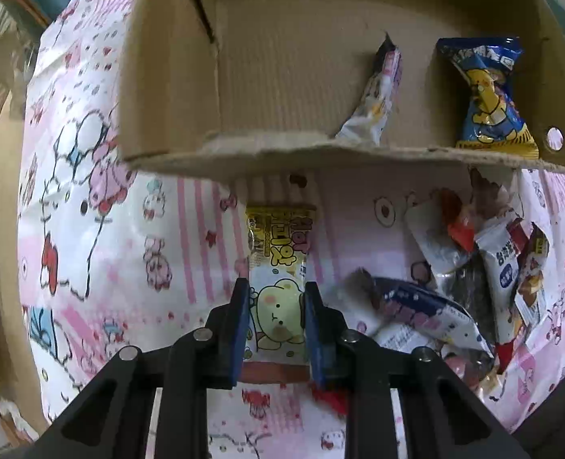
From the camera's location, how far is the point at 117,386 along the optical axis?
1.88 inches

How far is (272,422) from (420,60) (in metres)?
0.257

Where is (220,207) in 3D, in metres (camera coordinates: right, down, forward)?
(-0.034, -0.012, 0.132)

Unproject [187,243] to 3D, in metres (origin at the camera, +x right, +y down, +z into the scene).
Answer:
(-0.050, 0.008, 0.125)

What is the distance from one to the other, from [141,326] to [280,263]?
0.085 metres

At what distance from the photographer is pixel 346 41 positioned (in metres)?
0.127

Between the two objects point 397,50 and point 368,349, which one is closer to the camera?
point 368,349

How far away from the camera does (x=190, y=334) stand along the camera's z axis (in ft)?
0.252

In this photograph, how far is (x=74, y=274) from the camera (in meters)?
0.114

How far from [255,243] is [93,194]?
11.3cm

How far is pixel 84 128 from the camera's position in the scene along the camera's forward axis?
0.134 meters

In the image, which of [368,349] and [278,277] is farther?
[278,277]

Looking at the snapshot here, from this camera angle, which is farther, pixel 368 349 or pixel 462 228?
pixel 462 228

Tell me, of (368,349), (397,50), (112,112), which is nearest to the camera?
(368,349)

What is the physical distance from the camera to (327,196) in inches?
5.36

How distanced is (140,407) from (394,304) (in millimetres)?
113

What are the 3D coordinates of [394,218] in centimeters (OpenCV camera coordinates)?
(6.5, -0.6, 13.5)

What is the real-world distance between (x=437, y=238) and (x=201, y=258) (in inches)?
5.26

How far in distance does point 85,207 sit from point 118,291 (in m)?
0.062

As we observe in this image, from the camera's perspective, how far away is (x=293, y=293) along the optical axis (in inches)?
4.61

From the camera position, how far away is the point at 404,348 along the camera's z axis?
0.110 meters

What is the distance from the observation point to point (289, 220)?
132mm

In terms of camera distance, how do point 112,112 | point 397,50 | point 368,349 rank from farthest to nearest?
point 112,112 → point 397,50 → point 368,349
